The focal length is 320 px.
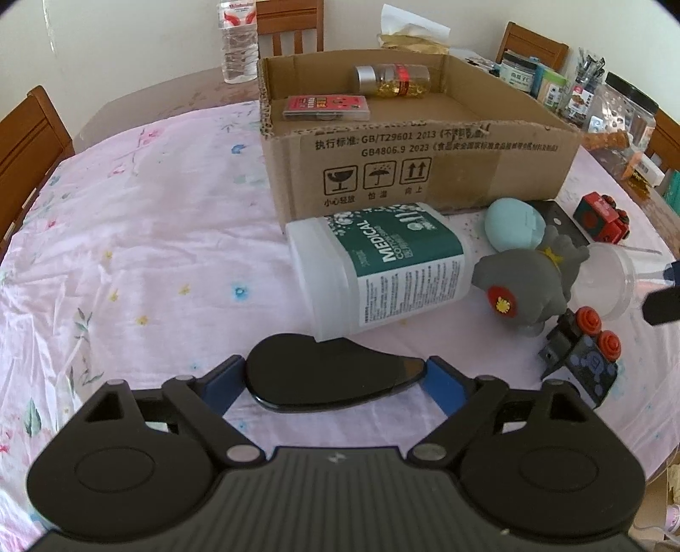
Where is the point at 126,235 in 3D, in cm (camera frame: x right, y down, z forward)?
(-16.3, -3.9, 20.6)

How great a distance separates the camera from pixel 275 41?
92.3 centimetres

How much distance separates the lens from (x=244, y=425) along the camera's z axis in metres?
0.135

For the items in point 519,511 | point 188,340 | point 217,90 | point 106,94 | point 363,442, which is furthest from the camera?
point 106,94

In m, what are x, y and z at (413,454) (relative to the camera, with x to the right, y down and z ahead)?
(0.016, 0.036, 0.059)

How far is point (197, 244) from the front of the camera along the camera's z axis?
0.663 feet

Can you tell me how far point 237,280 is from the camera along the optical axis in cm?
18.6

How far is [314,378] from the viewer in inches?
5.41

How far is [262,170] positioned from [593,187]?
1.211ft

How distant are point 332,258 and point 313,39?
4.098 ft

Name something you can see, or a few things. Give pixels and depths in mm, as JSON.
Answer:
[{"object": "medical bottle", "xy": [382, 266], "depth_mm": 132}, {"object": "cardboard box", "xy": [425, 170], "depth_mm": 183}, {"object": "desk", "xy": [140, 237], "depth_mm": 205}]

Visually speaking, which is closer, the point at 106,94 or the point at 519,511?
the point at 519,511

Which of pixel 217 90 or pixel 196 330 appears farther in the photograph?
pixel 217 90

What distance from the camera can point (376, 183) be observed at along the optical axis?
0.600 feet

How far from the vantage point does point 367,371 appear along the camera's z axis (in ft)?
0.459

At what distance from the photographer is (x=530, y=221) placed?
0.193m

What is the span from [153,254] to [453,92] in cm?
39.6

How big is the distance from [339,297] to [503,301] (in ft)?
0.280
